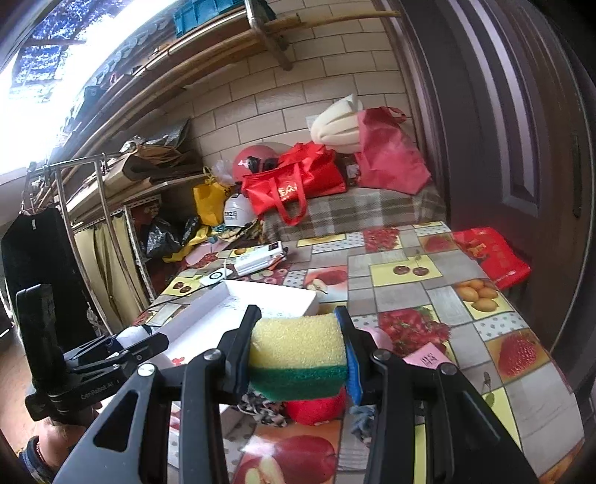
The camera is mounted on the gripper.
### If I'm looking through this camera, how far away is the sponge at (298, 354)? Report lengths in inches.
3.3

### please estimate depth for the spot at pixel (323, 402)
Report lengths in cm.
20.4

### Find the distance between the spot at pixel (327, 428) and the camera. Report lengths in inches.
8.2

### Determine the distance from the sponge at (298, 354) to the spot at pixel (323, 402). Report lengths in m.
0.171

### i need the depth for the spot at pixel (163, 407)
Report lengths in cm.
5.4

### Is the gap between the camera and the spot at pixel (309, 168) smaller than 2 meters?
Yes.

